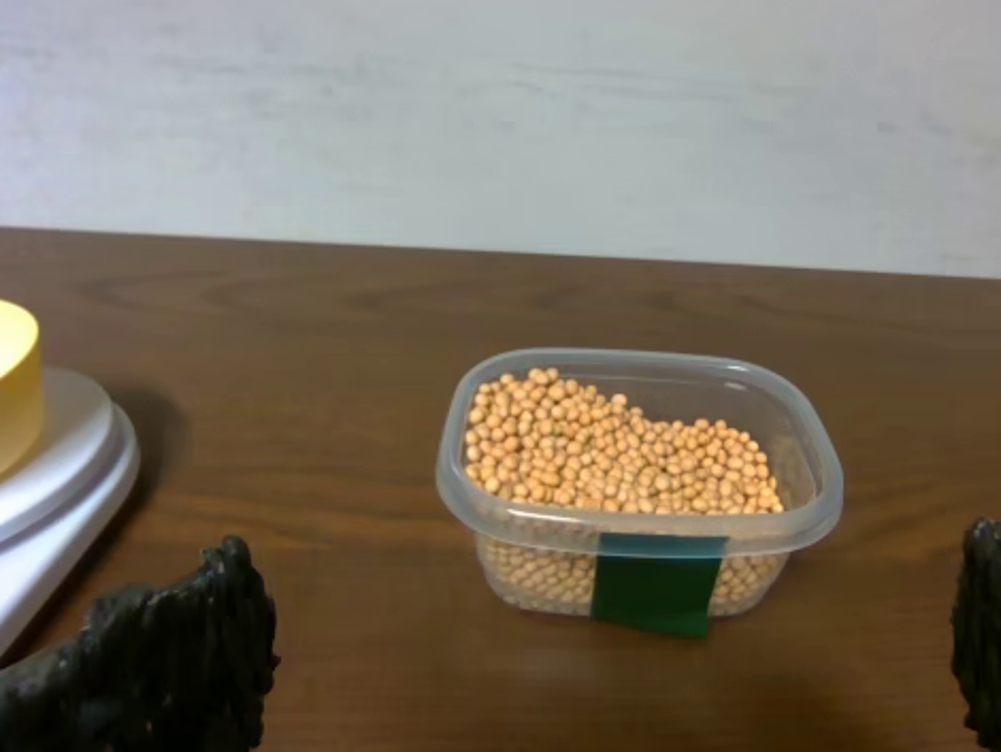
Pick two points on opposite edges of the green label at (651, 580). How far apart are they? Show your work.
Actual span: about 4.5 cm
Opposite edges: (597, 574), (711, 587)
Span in the image = sqrt((711 - 597)^2 + (587 - 574)^2) = 115 px
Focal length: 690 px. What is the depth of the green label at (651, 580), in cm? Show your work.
Distance = focal length * actual span / span in the image = 690 * 4.5 / 115 = 27.0 cm
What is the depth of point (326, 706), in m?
0.25
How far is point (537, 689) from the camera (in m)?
0.26
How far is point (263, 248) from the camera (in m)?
0.59
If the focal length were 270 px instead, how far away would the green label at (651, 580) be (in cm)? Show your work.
Distance = focal length * actual span / span in the image = 270 * 4.5 / 115 = 10.6 cm
